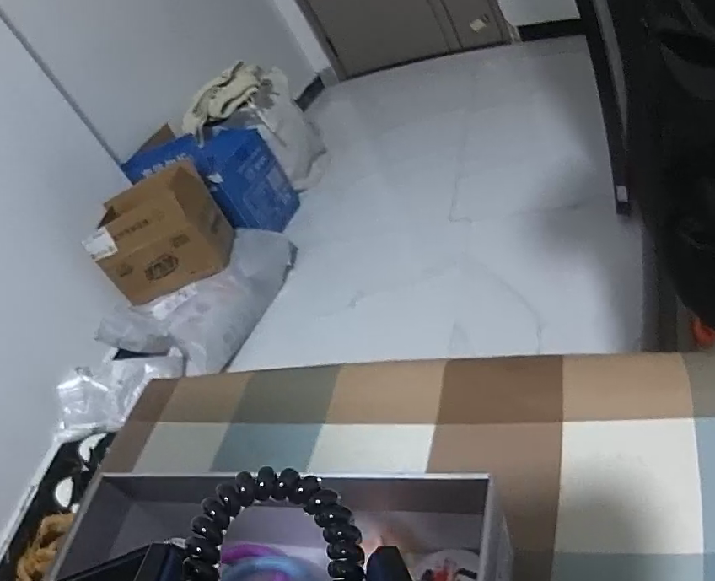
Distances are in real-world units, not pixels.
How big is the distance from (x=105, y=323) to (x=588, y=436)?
1157 millimetres

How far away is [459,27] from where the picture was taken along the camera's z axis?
2.163 metres

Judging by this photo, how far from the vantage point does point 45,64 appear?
1.079m

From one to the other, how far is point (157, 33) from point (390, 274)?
1146mm

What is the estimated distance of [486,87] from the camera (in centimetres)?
177.3

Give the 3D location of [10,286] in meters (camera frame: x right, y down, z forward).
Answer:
(-0.732, -0.049, 0.942)

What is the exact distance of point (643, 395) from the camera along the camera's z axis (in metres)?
0.216

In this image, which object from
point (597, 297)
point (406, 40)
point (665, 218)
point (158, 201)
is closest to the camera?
point (665, 218)

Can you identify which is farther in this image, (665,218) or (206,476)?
(665,218)

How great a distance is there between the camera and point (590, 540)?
0.176 meters

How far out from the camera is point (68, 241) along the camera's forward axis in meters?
1.096

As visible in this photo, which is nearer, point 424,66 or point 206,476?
point 206,476

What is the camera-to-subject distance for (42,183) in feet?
3.433

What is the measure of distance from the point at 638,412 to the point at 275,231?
4.119 feet

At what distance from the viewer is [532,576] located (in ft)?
0.570

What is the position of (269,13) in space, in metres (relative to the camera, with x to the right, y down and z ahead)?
(-0.338, -1.309, 2.143)

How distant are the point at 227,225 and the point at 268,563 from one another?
108.3cm

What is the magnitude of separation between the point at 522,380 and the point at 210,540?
18.3cm

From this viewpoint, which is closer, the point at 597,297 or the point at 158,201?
the point at 597,297

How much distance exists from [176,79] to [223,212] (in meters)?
0.626

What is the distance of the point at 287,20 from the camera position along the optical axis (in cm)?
227.8

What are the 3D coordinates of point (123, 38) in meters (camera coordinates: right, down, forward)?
(-0.648, -0.813, 1.340)

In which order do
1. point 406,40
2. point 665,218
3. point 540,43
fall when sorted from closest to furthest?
1. point 665,218
2. point 540,43
3. point 406,40
